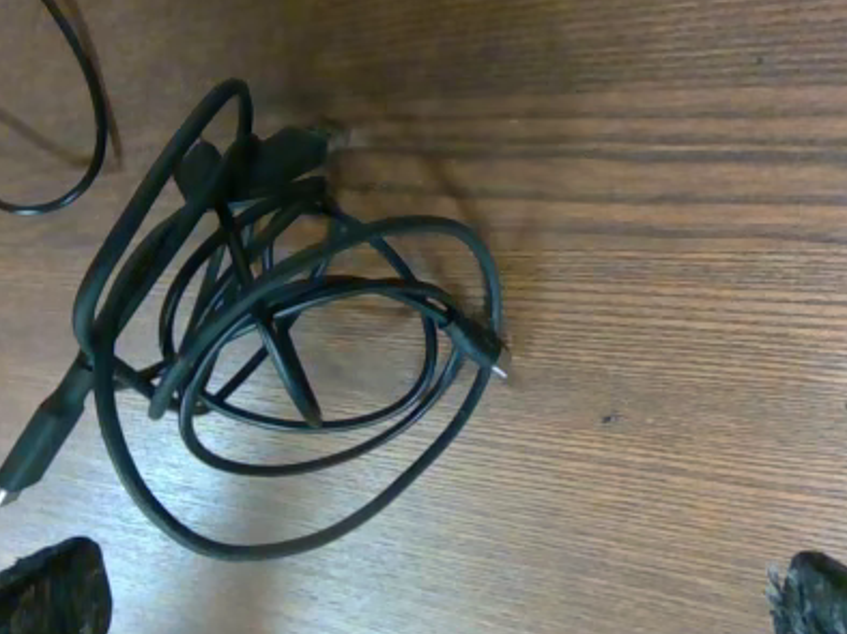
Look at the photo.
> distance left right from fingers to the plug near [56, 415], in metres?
My estimate is 0.092 metres left.
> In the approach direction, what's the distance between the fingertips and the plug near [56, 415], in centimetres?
About 6.6 centimetres.
